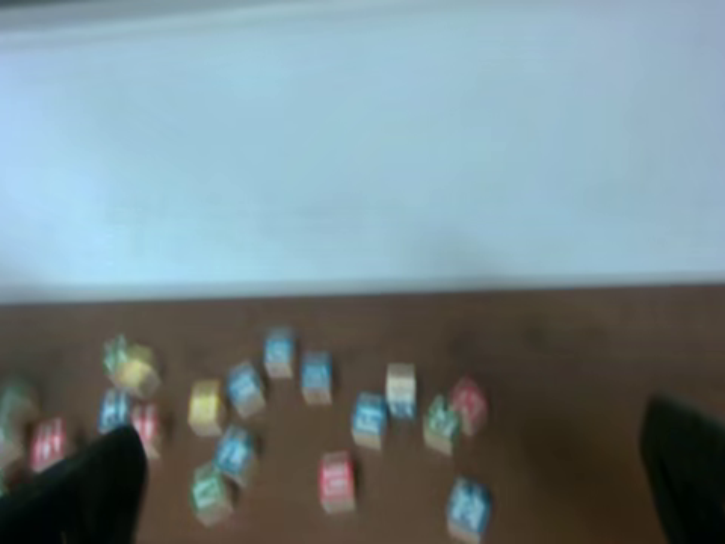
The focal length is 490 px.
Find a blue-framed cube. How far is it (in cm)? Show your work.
Pixel: (468, 500)
Edge pixels: (448, 504), (488, 517)
Apparent size = √((488 - 448)² + (517 - 504)²) = 42 px
True size ≈ 3.5 cm
Depth = focal length × true size / apparent size = 490 × 3.5 / 42 = 40.8 cm
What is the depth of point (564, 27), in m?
0.44
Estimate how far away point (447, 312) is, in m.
0.63
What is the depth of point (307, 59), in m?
0.47
